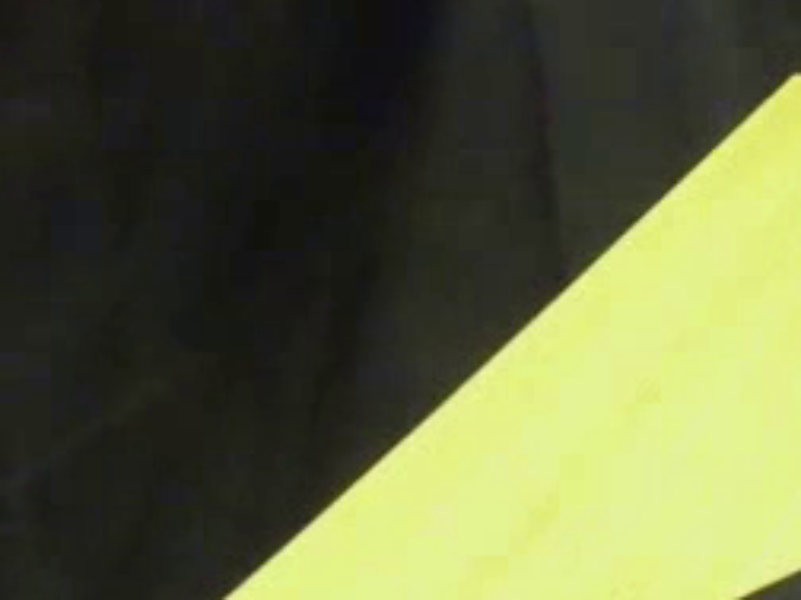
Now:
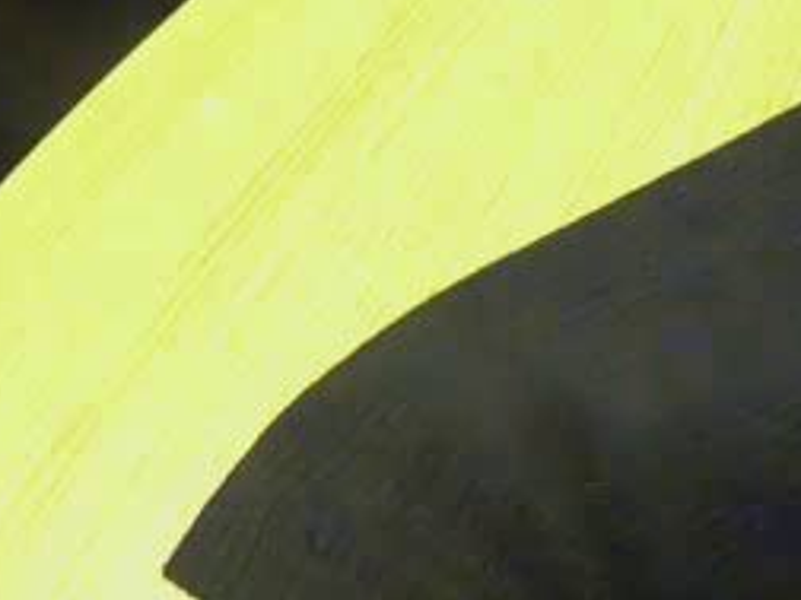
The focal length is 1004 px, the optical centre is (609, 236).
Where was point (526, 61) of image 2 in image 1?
[665, 489]
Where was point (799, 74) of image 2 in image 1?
out of view
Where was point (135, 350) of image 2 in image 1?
out of view
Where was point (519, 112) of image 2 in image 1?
[659, 531]
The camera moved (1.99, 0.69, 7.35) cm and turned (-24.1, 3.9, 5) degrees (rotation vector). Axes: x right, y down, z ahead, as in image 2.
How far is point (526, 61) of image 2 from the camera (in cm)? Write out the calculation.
Match in image 1: (665, 489)
Lens distortion: too large to triangulate
Estimated depth ≈ 26.4 cm
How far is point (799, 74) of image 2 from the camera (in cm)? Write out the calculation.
Match in image 1: out of view, so can't triangulate
Estimated depth ≈ 25.7 cm
